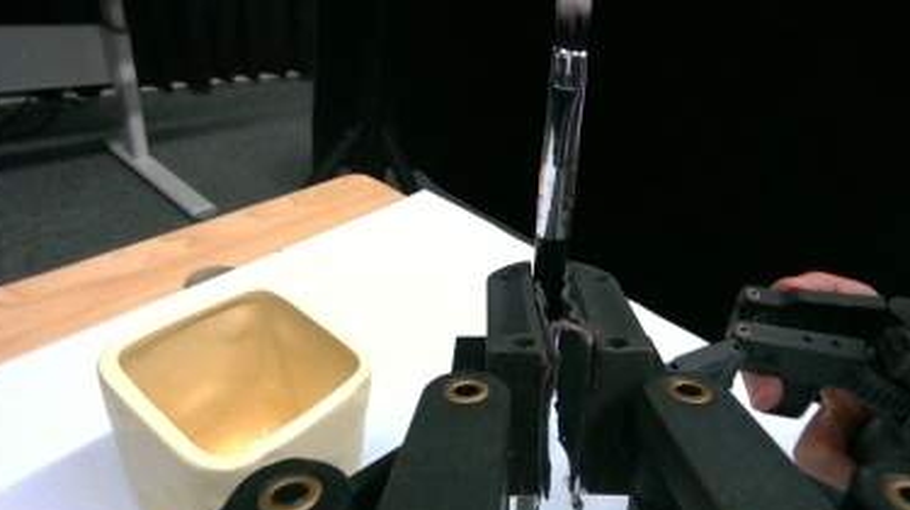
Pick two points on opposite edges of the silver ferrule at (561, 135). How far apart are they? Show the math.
Real size ≈ 3.2 cm
Edges: (552, 239), (570, 51)
Size in pixels = √((570 − 552)² + (239 − 51)²) = 189 px
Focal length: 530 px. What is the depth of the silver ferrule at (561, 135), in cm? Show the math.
Distance = focal length × real size / size in pixels = 530 × 3.2 / 189 = 9.0 cm
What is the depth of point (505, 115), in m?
1.22
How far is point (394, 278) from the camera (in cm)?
46.0
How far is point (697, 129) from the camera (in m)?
0.88
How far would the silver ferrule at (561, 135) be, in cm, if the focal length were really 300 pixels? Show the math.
Distance = focal length × real size / size in pixels = 300 × 3.2 / 189 = 5.1 cm
